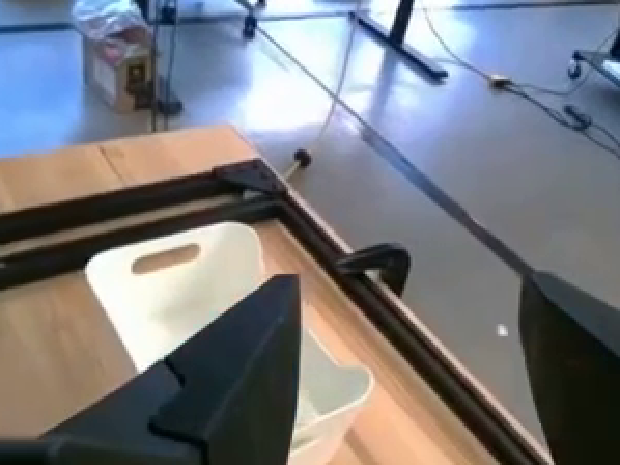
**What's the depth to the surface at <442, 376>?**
22.8 inches

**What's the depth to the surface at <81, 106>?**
103.7 inches

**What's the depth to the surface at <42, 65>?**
111.9 inches

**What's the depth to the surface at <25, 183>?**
27.3 inches

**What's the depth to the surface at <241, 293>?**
22.8 inches

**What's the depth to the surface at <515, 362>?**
76.0 inches

